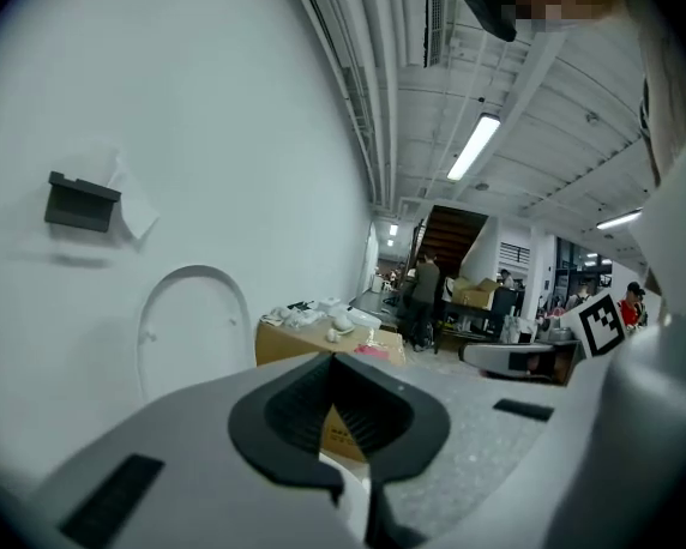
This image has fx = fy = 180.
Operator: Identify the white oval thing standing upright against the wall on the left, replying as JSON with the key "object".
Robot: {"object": "toilet lid"}
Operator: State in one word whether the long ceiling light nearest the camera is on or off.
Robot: On
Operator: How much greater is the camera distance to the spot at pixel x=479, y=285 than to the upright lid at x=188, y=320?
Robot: 282.9 cm, approximately.
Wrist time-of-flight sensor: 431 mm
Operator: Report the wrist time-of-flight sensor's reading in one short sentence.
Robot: The wrist time-of-flight sensor reads 431 mm.
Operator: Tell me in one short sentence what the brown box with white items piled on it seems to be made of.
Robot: It seems to be made of cardboard.
